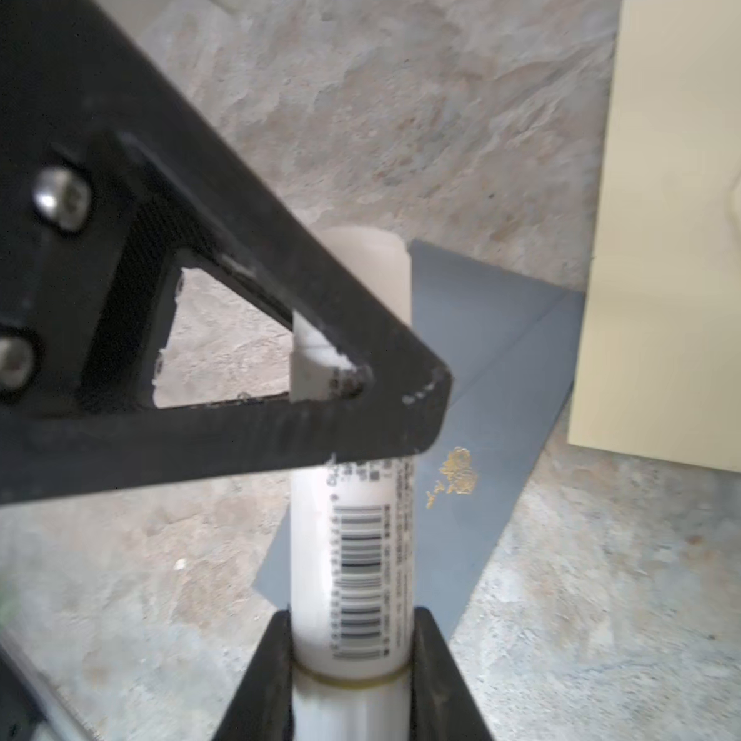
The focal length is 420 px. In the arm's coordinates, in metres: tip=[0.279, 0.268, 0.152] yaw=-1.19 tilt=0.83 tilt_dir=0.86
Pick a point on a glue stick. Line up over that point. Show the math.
Glue stick: at (350, 555)
Going straight down, the gripper lands at: (335, 636)
Error right in the image ≈ 0.014 m
Error up in the image ≈ 0.018 m
Image right, in the arm's axes = (cos(yaw), sin(yaw)) = (cos(-1.19), sin(-1.19)) = (0.372, -0.928)
Image up, in the arm's axes = (-sin(yaw), cos(yaw)) = (0.928, 0.372)
Move = error right * image right + error up * image up = 0.014 * (0.372, -0.928) + 0.018 * (0.928, 0.372) = (0.022, -0.006) m
New position = tip + move = (0.279, 0.268) + (0.022, -0.006) = (0.301, 0.262) m
Distance to move = sqrt(0.022^2 + (-0.006)^2) = 0.023 m
Lined up to begin with (within 0.02 m)? 0.023 >= 0.02, so no
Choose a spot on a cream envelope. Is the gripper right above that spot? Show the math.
Cream envelope: at (703, 283)
Going straight down, the gripper lands at: (335, 636)
Error right in the image ≈ 0.119 m
Error up in the image ≈ 0.116 m
Image right, in the arm's axes = (cos(yaw), sin(yaw)) = (cos(-1.19), sin(-1.19)) = (0.372, -0.928)
Image up, in the arm's axes = (-sin(yaw), cos(yaw)) = (0.928, 0.372)
Move = error right * image right + error up * image up = 0.119 * (0.372, -0.928) + 0.116 * (0.928, 0.372) = (0.152, -0.067) m
New position = tip + move = (0.279, 0.268) + (0.152, -0.067) = (0.431, 0.201) m
Distance to move = sqrt(0.152^2 + (-0.067)^2) = 0.166 m
Lined up (within 0.02 m)? 0.166 >= 0.02, so no
